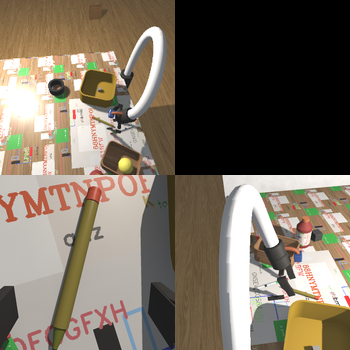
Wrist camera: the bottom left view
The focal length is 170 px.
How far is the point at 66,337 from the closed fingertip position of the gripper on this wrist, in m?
0.048

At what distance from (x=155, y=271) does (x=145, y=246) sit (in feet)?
0.085

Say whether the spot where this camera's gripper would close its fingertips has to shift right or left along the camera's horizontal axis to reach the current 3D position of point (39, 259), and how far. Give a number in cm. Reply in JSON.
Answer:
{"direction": "left", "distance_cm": 3.7}

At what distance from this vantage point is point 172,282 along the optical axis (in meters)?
0.163

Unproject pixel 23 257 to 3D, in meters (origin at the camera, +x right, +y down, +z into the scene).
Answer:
(-0.053, -0.004, 0.141)

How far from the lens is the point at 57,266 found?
145mm

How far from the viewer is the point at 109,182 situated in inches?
6.56

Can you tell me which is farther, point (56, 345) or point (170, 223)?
point (170, 223)

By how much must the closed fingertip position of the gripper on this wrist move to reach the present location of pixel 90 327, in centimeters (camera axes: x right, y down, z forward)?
(0.5, 3.0, 3.2)

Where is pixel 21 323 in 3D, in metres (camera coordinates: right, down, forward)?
(-0.052, 0.048, 0.133)

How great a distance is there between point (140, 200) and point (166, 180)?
0.040m

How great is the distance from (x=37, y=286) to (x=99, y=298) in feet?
0.174

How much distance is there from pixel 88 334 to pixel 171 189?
16.1cm

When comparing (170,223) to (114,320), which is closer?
(114,320)

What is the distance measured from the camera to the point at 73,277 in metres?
0.134

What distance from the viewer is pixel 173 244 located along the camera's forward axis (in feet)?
0.537

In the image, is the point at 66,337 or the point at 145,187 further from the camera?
the point at 145,187

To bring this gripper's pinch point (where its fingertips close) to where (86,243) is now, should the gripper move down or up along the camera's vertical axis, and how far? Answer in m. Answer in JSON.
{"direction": "up", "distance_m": 0.040}

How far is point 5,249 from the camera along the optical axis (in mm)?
139

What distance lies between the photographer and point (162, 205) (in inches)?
6.86

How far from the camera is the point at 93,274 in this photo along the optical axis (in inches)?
5.90

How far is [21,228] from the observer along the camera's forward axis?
0.144 metres

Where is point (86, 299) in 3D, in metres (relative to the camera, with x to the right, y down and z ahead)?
(-0.001, 0.032, 0.146)

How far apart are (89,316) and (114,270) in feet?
0.150

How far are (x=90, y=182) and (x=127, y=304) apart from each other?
118 mm
